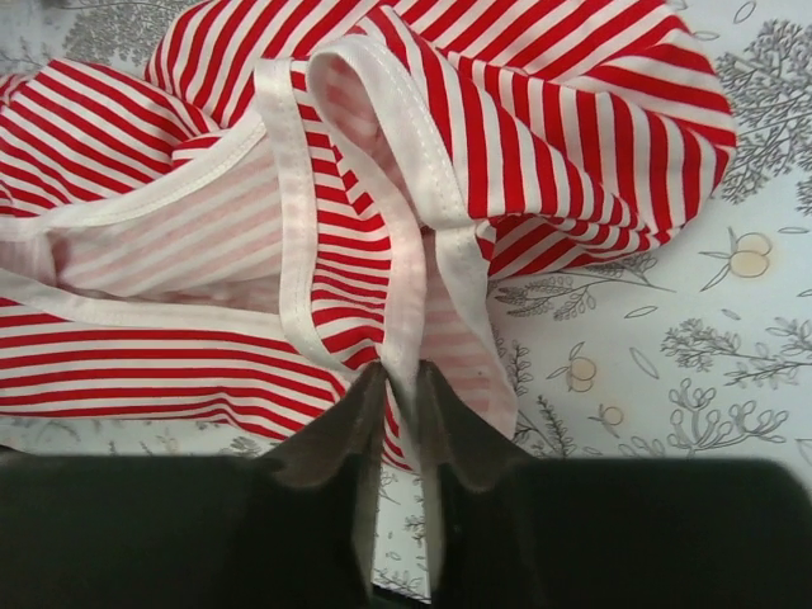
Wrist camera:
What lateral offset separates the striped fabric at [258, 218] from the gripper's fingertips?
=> 5.9 centimetres to the left.
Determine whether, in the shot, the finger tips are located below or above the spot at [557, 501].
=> Above.
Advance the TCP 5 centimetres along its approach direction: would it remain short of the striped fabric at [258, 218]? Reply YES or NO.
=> YES.
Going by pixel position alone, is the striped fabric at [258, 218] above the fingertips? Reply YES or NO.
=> YES.
